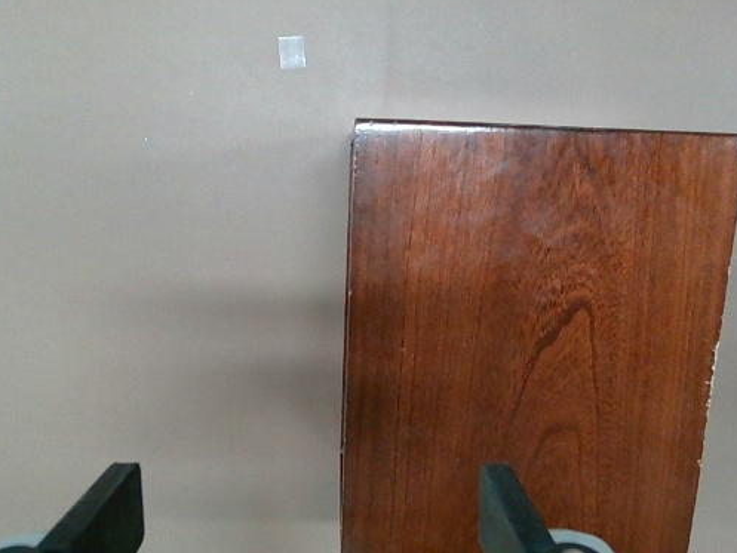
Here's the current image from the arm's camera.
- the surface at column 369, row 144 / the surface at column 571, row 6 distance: 0.32m.
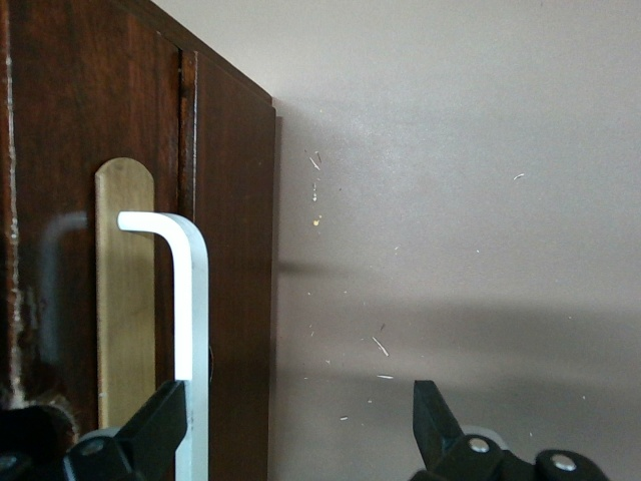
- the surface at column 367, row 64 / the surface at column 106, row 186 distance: 0.20m.
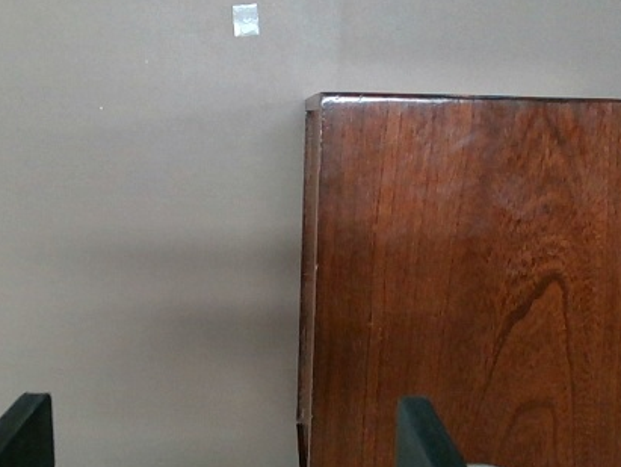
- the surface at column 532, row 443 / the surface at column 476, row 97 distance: 0.24m.
